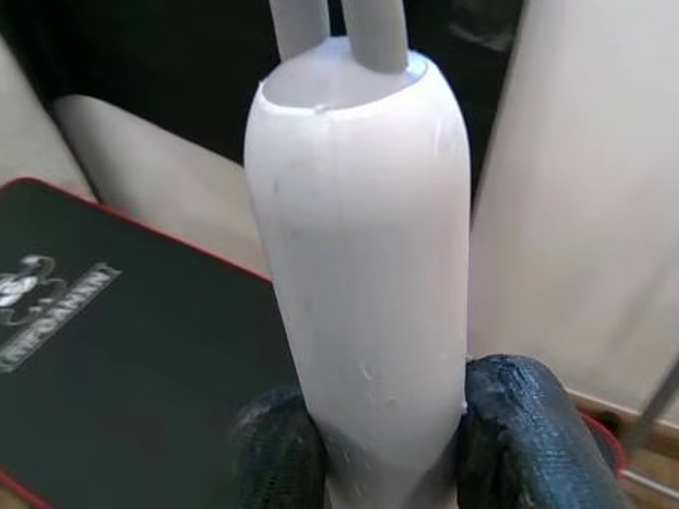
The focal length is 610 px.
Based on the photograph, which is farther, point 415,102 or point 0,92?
point 0,92

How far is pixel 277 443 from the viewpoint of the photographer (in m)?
0.077

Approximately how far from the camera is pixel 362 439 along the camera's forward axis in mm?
80

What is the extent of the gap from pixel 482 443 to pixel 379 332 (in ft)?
0.071

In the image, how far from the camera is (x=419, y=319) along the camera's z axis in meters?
0.071

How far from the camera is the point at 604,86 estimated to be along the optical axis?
0.641 m

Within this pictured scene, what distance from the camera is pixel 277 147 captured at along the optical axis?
0.066 meters

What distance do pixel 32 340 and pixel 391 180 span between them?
1.885ft

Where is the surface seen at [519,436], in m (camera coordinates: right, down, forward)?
(0.022, 0.022, 0.072)

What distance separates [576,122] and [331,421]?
2.229 feet

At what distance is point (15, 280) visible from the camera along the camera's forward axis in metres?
0.600

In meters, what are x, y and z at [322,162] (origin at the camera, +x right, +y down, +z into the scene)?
(-0.002, -0.009, 0.064)

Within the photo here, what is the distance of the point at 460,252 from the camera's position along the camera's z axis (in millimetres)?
73

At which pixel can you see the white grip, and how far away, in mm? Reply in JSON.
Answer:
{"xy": [362, 310], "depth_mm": 70}

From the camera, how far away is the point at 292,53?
7.2 centimetres

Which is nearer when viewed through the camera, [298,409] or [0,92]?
[298,409]

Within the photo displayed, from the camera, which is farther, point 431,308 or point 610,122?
point 610,122
